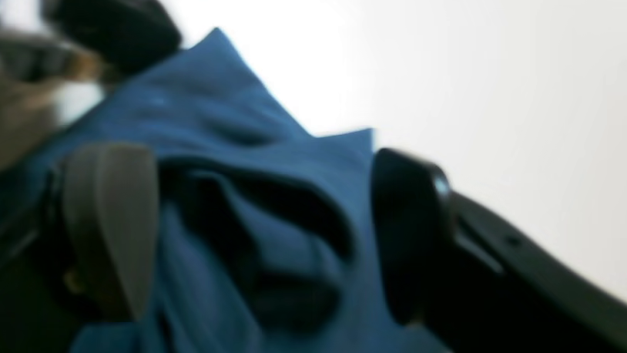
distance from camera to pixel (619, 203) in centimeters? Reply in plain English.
Looks like 29.8 cm.
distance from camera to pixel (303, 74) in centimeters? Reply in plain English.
Depth: 24.9 cm.
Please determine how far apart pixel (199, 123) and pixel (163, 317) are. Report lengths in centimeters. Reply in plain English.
Estimated: 9.8 cm.
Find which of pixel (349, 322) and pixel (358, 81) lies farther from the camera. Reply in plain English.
Pixel (358, 81) sits farther back.
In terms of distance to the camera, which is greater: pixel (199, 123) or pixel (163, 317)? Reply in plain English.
It's pixel (199, 123).
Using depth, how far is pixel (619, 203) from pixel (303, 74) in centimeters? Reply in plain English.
It's about 22.3 cm.
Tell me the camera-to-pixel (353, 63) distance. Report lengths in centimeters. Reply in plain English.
Roughly 26.2 cm.
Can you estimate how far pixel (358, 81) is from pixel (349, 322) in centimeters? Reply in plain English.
Around 13.9 cm, point to point.
